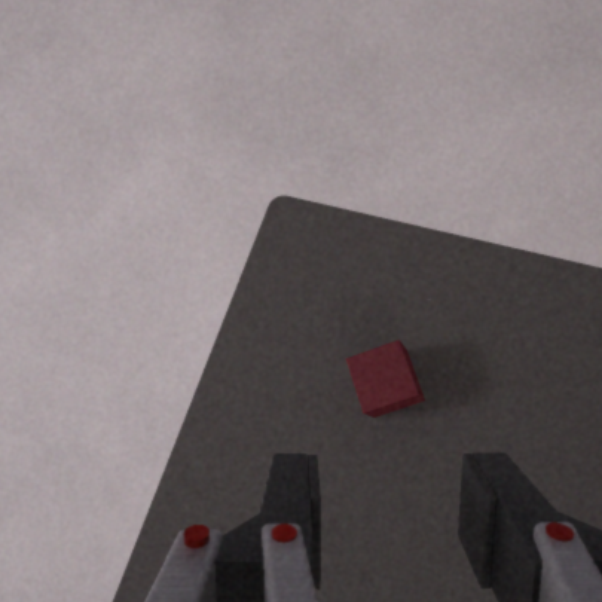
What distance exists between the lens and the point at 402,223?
307mm

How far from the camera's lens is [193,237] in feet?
1.131

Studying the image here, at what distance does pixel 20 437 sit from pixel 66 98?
9.10 inches

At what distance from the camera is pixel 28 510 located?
33.1 centimetres

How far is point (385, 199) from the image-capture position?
0.314 metres

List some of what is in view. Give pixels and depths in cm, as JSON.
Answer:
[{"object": "cube", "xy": [385, 379], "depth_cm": 26.3}]

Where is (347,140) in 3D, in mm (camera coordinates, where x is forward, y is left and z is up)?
(330, -26, 90)

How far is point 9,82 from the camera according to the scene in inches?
16.97

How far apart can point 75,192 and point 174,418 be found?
169mm

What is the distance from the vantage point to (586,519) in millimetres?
248

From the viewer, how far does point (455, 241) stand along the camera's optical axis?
11.65 inches

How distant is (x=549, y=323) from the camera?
0.894ft

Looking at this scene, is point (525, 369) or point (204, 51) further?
point (204, 51)

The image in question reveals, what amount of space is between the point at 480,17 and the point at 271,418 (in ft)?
0.809

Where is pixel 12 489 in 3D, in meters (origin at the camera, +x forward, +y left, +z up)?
(0.337, 0.165, -0.108)

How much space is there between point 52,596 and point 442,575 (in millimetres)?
203
